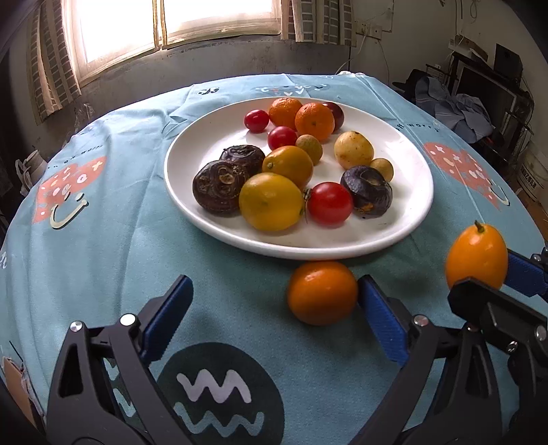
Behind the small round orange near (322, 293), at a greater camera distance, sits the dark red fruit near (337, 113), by 13 centimeters.
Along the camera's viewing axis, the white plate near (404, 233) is 11 centimeters out.
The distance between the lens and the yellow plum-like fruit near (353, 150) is 17 centimeters.
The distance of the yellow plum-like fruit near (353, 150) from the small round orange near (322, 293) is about 13 centimeters.
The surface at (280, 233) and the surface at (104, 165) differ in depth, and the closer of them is the surface at (280, 233).
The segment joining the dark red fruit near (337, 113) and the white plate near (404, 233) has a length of 18 centimeters.
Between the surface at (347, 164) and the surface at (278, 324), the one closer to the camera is the surface at (278, 324).
